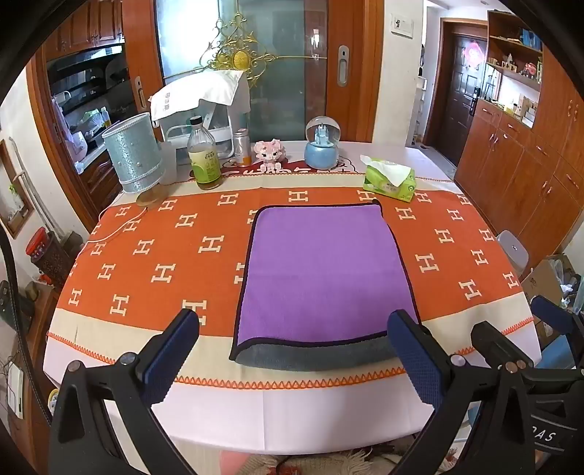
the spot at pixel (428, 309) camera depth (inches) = 13
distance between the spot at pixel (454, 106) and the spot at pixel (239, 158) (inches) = 129
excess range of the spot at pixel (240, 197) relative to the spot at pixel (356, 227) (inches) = 3
